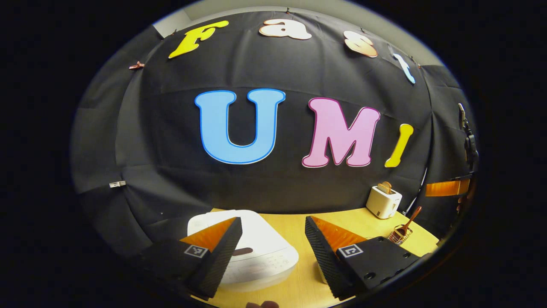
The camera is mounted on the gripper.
Point (x=283, y=185) is farther from the camera than point (x=186, y=130) by 11.6 cm.
Point (x=332, y=154) lies at roughly 52.3 cm from the camera.
Relative to the camera, point (x=310, y=82) sits at a depth of 42.4 cm.
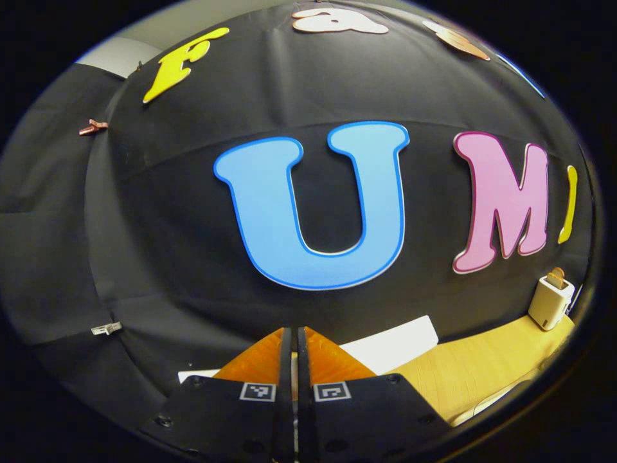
Point (x=185, y=276) is farther from the camera than point (x=382, y=255) by 8.7 cm.
Point (x=284, y=99) lies at roughly 28.8 cm from the camera.
Relative to the camera, point (x=228, y=249) sits at a depth of 38.5 cm.
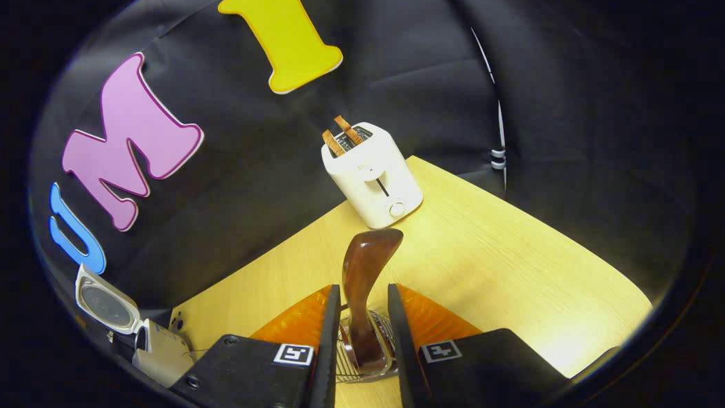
The white toaster seen at (x=372, y=175) lies at roughly 35.8 cm from the camera.
Relative to the camera, point (x=461, y=76) sits at a depth of 42.0 cm.
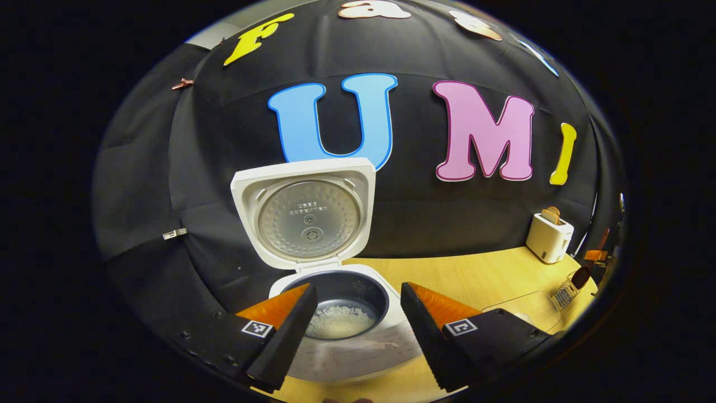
Point (x=446, y=109) lies at roughly 34.0 cm from the camera.
Relative to the camera, the dark inner pot seen at (x=341, y=321) sits at a depth of 31.9 cm.
